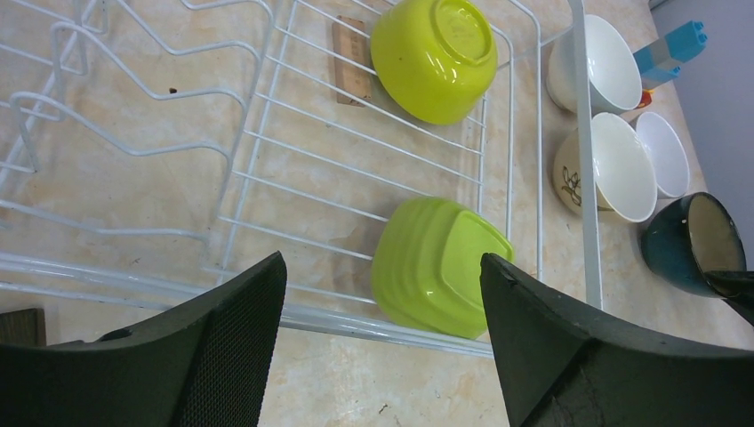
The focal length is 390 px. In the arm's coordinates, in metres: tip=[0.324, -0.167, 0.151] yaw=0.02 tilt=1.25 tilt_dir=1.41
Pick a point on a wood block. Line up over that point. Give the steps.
Wood block: at (349, 42)
Where the gripper would land: (289, 298)
Offset right in the image: about 0.027 m
Offset up in the image: about 0.209 m
Image right, in the arm's axes = (cos(yaw), sin(yaw)) = (cos(0.02), sin(0.02)) = (1.000, 0.020)
Image up, in the arm's axes = (-sin(yaw), cos(yaw)) = (-0.020, 1.000)
Move = offset right * image right + offset up * image up = 0.027 * (1.000, 0.020) + 0.209 * (-0.020, 1.000) = (0.023, 0.210) m
Target = tip + move = (0.324, -0.167) + (0.023, 0.210) = (0.347, 0.043) m
Length of the move = sqrt(0.023^2 + 0.210^2) = 0.211 m
Lined up before the move (within 0.02 m)? 0.211 >= 0.02, so no
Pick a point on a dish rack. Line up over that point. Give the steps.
Dish rack: at (84, 77)
Where the gripper would land: (289, 298)
Offset right in the image: about -0.140 m
Offset up in the image: about 0.125 m
Image right, in the arm's axes = (cos(yaw), sin(yaw)) = (cos(0.02), sin(0.02)) = (1.000, 0.020)
Image up, in the arm's axes = (-sin(yaw), cos(yaw)) = (-0.020, 1.000)
Move = offset right * image right + offset up * image up = -0.140 * (1.000, 0.020) + 0.125 * (-0.020, 1.000) = (-0.143, 0.122) m
Target = tip + move = (0.324, -0.167) + (-0.143, 0.122) = (0.181, -0.045) m
Length of the move = sqrt((-0.143)^2 + 0.122^2) = 0.188 m
Lined up before the move (within 0.02 m)? 0.188 >= 0.02, so no
